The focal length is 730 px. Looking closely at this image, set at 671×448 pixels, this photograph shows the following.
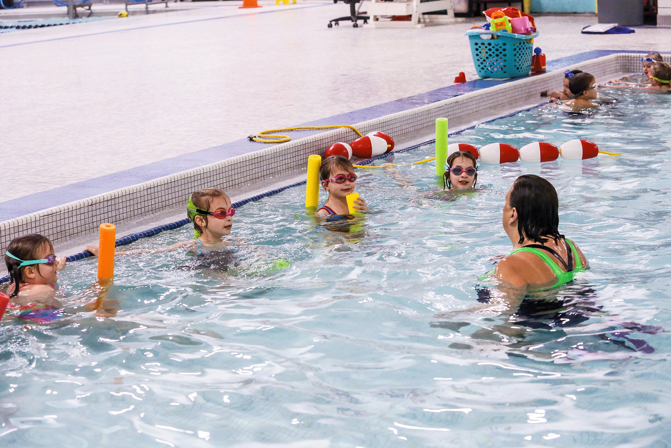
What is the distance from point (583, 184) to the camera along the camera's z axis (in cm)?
529

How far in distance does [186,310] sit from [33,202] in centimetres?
149

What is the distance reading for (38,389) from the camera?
2.78m

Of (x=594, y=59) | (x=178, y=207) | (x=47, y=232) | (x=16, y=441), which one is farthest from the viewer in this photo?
(x=594, y=59)

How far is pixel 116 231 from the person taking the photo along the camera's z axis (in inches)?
173

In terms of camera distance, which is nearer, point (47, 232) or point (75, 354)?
point (75, 354)

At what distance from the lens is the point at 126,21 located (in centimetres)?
1847

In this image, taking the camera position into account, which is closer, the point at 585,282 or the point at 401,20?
the point at 585,282

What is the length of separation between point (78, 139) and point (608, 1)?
444 inches

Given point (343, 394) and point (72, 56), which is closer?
point (343, 394)

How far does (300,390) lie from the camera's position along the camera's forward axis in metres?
2.72

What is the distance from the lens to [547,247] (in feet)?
10.0

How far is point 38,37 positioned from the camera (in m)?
15.3

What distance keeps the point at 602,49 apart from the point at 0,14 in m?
20.7

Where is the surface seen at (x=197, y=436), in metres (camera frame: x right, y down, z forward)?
(-0.46, 0.71, 2.45)

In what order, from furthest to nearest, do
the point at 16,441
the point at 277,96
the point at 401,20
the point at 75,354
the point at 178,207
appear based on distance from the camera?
the point at 401,20
the point at 277,96
the point at 178,207
the point at 75,354
the point at 16,441

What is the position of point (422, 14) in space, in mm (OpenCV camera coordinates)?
(2026, -4846, 16922)

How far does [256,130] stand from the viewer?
6250mm

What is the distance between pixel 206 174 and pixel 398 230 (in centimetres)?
148

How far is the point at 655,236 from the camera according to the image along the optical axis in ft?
13.5

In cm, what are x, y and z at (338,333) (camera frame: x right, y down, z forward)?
(1, 47, 318)

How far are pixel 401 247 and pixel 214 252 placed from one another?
1053 mm

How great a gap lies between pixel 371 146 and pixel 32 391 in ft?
12.6
